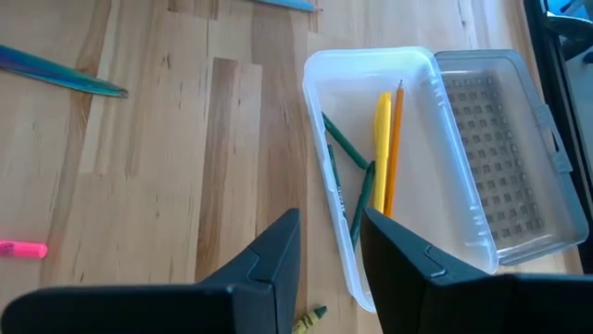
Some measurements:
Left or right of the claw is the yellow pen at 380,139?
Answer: Right, I think.
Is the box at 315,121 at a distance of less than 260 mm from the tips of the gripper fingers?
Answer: yes
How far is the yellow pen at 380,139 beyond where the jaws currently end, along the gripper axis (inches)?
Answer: 7.0 in along the approach axis.
